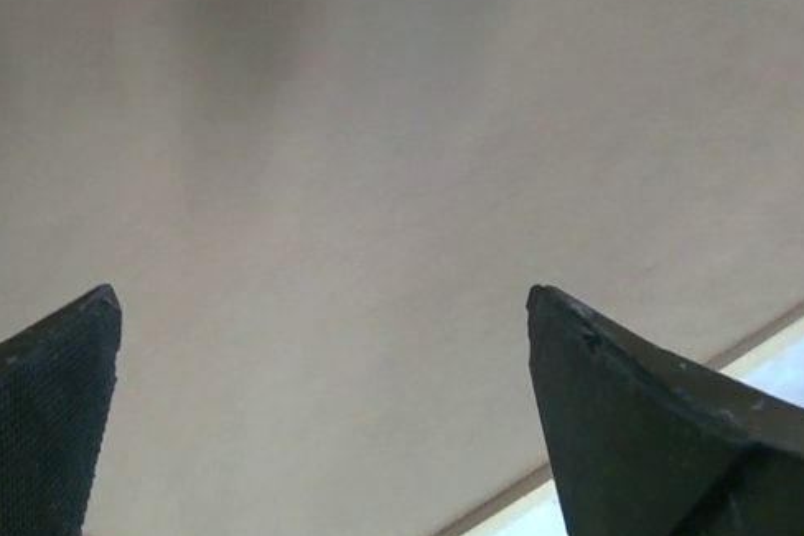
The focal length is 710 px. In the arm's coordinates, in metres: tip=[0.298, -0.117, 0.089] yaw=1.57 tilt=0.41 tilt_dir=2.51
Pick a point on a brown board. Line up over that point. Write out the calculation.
Brown board: at (320, 76)
Where the gripper would land: (263, 154)
Error right in the image ≈ 0.017 m
Error up in the image ≈ 0.023 m
Image right, in the arm's axes = (cos(yaw), sin(yaw)) = (cos(1.57), sin(1.57)) = (0.001, 1.000)
Image up, in the arm's axes = (-sin(yaw), cos(yaw)) = (-1.000, 0.001)
Move = error right × image right + error up × image up = 0.017 × (0.001, 1.000) + 0.023 × (-1.000, 0.001) = (-0.023, 0.017) m
New position = tip + move = (0.298, -0.117) + (-0.023, 0.017) = (0.275, -0.100) m
Distance to move = √((-0.023)² + 0.017²) = 0.029 m
Lined up to begin with (within 0.02 m)? 0.029 ≥ 0.02, so no
